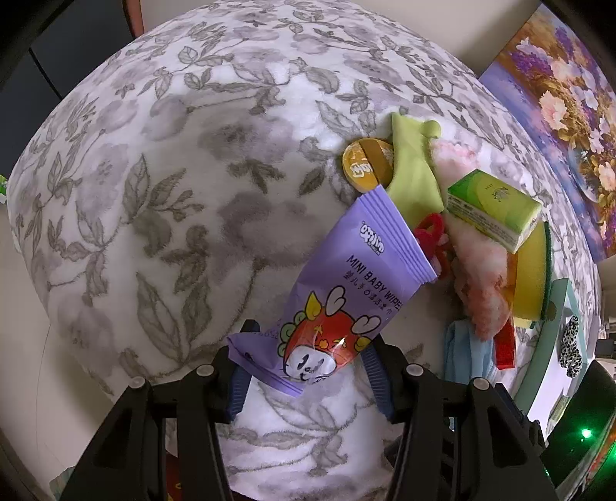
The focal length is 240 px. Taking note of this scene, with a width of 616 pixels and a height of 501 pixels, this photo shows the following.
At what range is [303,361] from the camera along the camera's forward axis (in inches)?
3.71

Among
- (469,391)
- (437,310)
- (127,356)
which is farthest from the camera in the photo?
(437,310)

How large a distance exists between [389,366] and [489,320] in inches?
3.77

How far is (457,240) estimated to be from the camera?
5.28 inches

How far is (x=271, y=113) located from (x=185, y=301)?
15.5 cm

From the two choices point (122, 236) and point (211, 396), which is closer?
point (211, 396)

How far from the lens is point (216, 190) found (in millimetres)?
144

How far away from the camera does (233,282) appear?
0.14m

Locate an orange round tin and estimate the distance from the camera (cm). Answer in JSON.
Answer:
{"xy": [366, 164], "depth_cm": 14.6}

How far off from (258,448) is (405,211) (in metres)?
0.19

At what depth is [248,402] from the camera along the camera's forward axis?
0.413ft

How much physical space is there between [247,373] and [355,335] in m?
0.05

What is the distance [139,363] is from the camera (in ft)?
0.38

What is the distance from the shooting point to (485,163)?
7.68 inches

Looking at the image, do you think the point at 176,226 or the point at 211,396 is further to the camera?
the point at 176,226

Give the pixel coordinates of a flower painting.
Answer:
(570,116)

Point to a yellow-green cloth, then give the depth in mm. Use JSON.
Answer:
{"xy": [412, 174], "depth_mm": 143}

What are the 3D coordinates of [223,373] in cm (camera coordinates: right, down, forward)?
(-3.1, 4.0, 7.8)

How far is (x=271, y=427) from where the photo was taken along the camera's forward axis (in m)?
0.12

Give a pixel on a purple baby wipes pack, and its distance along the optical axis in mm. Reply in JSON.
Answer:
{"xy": [339, 305], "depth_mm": 91}

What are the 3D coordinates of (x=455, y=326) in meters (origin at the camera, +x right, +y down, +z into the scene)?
(0.107, 0.044, 0.143)
